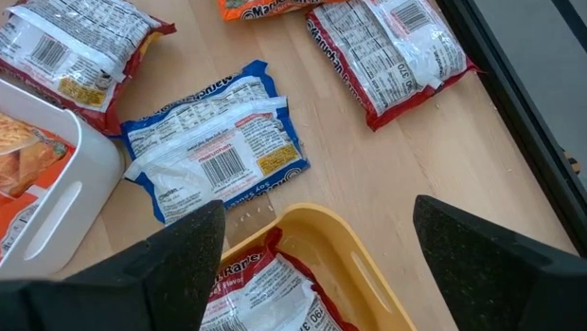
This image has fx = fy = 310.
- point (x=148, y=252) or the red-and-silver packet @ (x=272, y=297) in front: point (x=148, y=252)
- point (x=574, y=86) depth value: 50.5 inches
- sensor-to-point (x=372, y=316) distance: 9.7 inches
